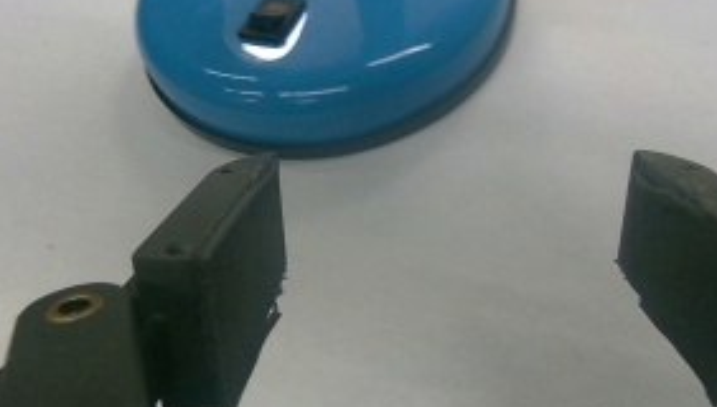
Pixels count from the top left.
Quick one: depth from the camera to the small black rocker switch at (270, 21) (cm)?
Around 18.0 centimeters

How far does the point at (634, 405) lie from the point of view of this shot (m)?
Around 0.124 meters

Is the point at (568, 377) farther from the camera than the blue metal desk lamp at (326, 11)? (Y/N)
N

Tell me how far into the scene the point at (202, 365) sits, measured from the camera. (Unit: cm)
Around 7.5 centimeters

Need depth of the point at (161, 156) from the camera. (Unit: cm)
Around 19.5 centimeters

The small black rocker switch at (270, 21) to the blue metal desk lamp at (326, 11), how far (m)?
Around 0.019 meters

